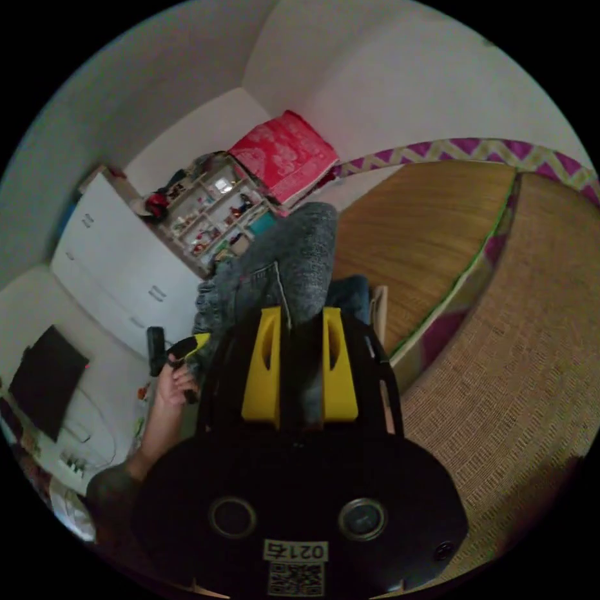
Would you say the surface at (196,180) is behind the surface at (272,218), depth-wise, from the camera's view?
no

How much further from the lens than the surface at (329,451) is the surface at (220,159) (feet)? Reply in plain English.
6.3 ft behind.

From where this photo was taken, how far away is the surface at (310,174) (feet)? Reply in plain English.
6.8 ft from the camera.

